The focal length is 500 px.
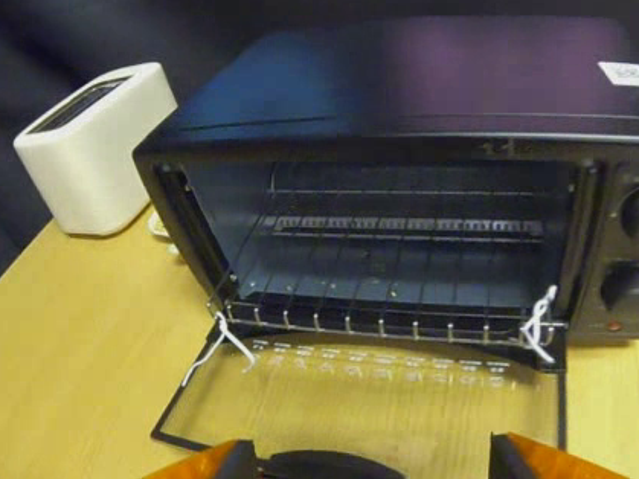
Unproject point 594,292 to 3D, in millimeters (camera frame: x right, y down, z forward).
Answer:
(161, 36, 263)

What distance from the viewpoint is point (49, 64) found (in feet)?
2.317

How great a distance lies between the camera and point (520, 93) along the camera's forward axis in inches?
9.34

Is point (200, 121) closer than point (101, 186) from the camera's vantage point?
Yes

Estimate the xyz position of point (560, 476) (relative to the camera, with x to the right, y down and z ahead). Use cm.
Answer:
(5.9, 6.9, 10.2)

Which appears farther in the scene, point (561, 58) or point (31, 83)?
point (31, 83)

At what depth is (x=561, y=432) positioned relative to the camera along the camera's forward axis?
0.860ft

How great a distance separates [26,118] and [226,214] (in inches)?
24.86

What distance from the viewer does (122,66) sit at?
730 millimetres

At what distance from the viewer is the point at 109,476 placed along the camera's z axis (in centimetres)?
30.3

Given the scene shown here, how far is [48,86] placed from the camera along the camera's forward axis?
73.1 centimetres

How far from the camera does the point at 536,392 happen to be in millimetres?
292

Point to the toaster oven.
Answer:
(438, 177)

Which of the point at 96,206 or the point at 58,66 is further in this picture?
the point at 58,66

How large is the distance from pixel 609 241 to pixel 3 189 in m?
0.911

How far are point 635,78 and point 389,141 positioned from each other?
0.159 metres

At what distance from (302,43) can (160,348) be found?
0.998ft

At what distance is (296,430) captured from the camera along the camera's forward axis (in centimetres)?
30.8
